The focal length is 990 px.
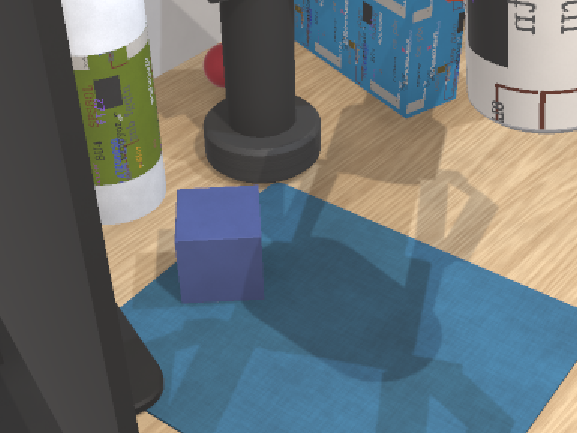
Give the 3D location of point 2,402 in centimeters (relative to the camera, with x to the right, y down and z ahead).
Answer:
(-18.8, 12.2, 64.2)

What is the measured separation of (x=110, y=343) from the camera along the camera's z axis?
1.152 ft

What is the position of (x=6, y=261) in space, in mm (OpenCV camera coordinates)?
(-141, 22, 491)

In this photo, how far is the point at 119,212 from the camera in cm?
79.9

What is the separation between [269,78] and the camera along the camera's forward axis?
0.799 metres

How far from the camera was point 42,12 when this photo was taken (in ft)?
0.886

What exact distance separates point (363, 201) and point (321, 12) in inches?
9.48

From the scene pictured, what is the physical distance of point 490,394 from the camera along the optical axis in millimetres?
654

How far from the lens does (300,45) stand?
1.031m

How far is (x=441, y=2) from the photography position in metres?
0.864

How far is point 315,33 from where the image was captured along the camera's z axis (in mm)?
997

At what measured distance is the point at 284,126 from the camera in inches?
32.88

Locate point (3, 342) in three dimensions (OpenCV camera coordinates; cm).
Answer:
(-19.9, 8.8, 68.5)
